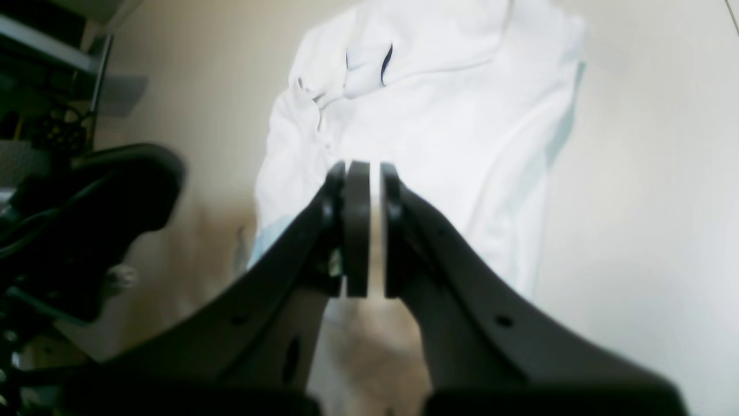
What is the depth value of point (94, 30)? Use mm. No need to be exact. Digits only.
896
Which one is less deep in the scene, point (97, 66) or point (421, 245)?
point (421, 245)
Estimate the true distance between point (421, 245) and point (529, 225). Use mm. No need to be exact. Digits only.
112
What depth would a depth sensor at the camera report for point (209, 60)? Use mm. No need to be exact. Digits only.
436
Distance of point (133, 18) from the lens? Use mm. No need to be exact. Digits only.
692
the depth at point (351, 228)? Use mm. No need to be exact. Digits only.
92
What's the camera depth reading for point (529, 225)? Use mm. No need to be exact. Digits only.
170
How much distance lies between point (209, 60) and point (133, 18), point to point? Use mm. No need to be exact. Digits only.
451
